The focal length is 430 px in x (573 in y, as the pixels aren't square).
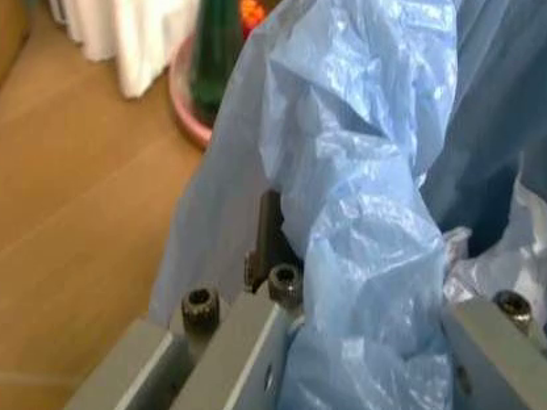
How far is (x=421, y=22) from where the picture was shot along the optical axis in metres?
0.10

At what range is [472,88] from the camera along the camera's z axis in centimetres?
19.6

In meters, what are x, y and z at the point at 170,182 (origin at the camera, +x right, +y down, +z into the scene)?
(-0.126, -0.022, 0.525)

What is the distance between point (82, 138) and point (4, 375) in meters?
0.23

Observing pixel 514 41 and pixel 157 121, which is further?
pixel 157 121

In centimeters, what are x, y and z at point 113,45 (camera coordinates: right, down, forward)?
(-22.0, -16.6, 58.5)

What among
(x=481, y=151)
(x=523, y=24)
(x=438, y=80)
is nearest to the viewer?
(x=438, y=80)

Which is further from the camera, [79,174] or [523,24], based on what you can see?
[79,174]

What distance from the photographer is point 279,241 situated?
0.11 meters

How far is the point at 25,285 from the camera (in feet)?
1.47

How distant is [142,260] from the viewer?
1.554 ft

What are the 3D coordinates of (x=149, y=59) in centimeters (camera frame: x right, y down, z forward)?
(-16.4, -14.5, 56.1)

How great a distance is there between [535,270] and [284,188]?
0.18 m

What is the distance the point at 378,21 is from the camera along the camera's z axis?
101 millimetres

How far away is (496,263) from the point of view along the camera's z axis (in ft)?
0.74

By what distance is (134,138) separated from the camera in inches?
21.58

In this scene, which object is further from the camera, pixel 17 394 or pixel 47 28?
pixel 47 28

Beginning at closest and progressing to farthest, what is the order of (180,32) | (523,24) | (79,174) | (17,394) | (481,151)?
(523,24) → (481,151) → (17,394) → (79,174) → (180,32)

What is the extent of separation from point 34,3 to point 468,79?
654 mm

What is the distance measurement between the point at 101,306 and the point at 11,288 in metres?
0.09

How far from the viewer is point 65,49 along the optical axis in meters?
0.61

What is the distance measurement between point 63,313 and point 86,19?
298 millimetres

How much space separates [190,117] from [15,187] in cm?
20.9
